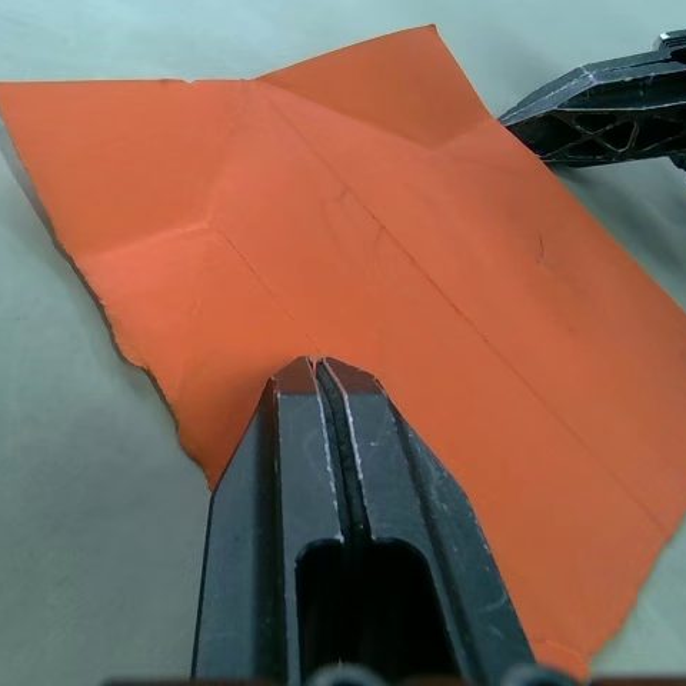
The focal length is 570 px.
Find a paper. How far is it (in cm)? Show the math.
Pixel: (336, 206)
Edges: (165, 80), (632, 604)
Apparent size = sqrt((632 - 165)^2 + (604 - 80)^2) = 702 px
True size ≈ 14.4 cm
Depth = focal length * true size / apparent size = 570 * 14.4 / 702 = 11.7 cm
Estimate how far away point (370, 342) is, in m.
0.11
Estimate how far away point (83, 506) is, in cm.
8.5
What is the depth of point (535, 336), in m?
0.13
